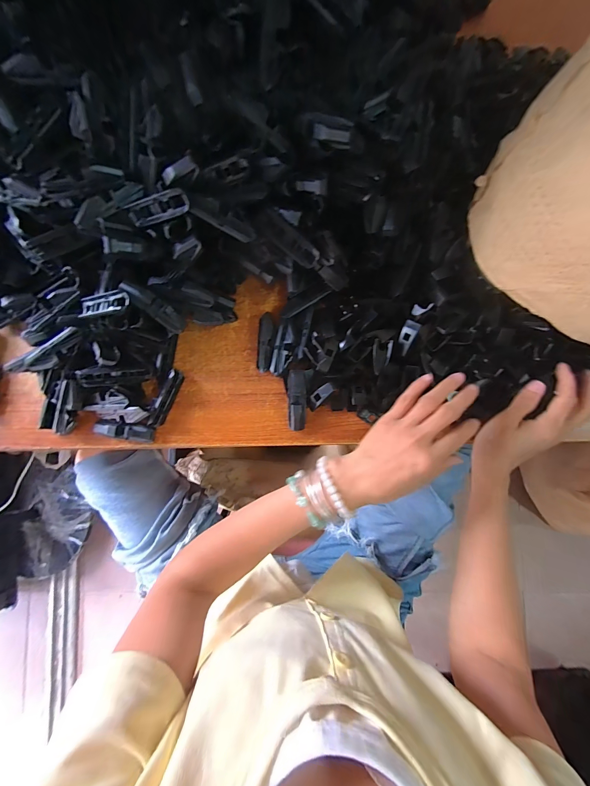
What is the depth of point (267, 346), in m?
0.377
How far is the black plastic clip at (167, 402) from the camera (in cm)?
38.2
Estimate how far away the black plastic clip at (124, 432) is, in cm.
38.1
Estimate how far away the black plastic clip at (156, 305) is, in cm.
33.5
